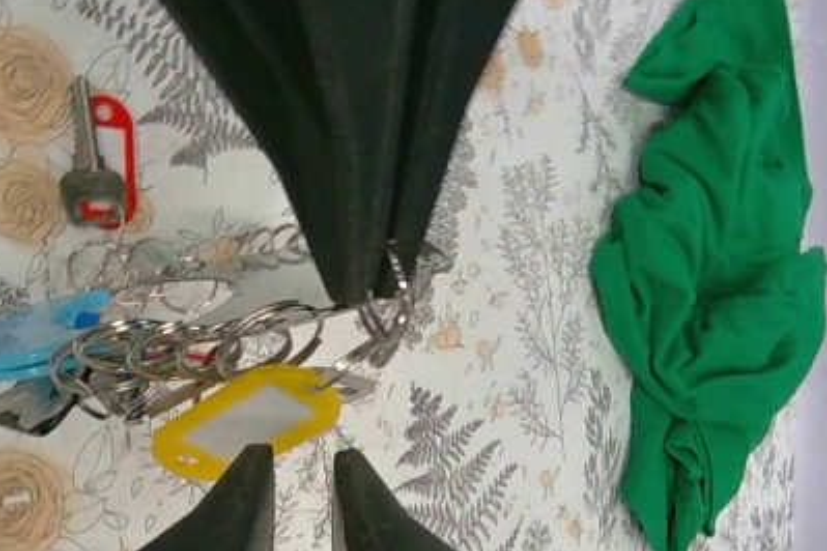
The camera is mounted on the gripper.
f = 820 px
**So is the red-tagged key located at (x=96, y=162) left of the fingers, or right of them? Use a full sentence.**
Measured against the claw, the red-tagged key located at (x=96, y=162) lies left.

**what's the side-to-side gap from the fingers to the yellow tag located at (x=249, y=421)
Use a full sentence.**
The lateral offset of the yellow tag located at (x=249, y=421) from the gripper fingertips is 11 millimetres left.

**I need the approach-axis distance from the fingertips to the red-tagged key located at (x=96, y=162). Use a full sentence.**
The gripper's remaining advance to be level with the red-tagged key located at (x=96, y=162) is 159 millimetres.

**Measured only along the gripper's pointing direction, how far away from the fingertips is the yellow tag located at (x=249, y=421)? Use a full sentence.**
The forward offset of the yellow tag located at (x=249, y=421) from the gripper's fingertips along the tool axis is 18 millimetres.

